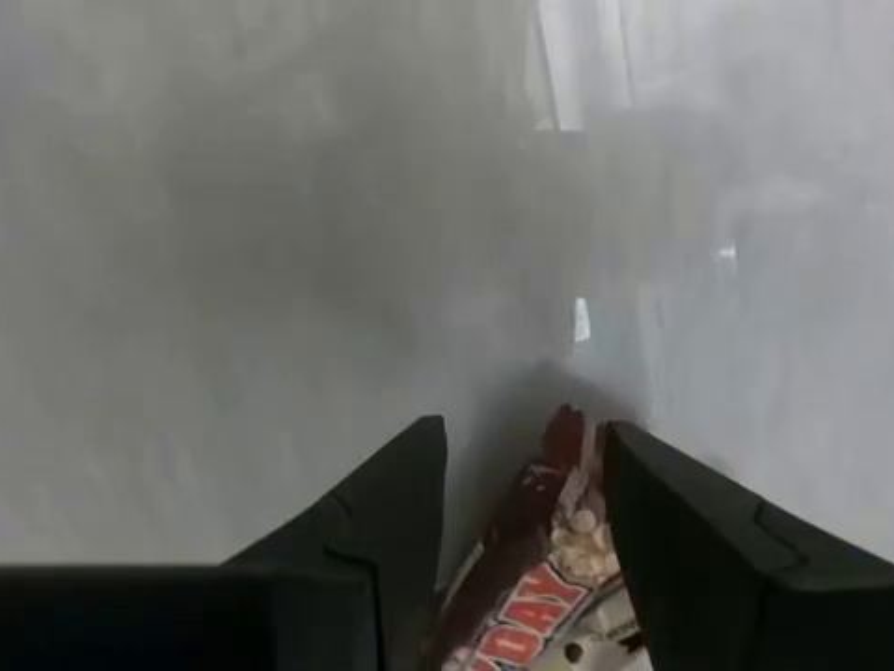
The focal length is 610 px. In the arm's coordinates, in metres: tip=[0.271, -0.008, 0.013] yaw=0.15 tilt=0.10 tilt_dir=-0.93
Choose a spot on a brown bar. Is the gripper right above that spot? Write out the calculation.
Brown bar: pixel (524, 582)
Going straight down, the gripper lands at: (520, 387)
Error right in the picture ≈ -0.001 m
Error up in the picture ≈ -0.032 m
Picture right, in the arm's axes = (cos(yaw), sin(yaw)) = (cos(0.15), sin(0.15)) = (0.989, 0.149)
Picture up, in the arm's axes = (-sin(yaw), cos(yaw)) = (-0.149, 0.989)
Move = error right × picture right + error up × picture up = -0.001 × (0.989, 0.149) + (-0.032) × (-0.149, 0.989) = (0.004, -0.032) m
Goal = tip + move = (0.271, -0.008) + (0.004, -0.032) = (0.275, -0.040) m
Distance to move = √(0.004² + (-0.032)²) = 0.032 m
Lined up (within 0.02 m)? 0.032 ≥ 0.02, so no
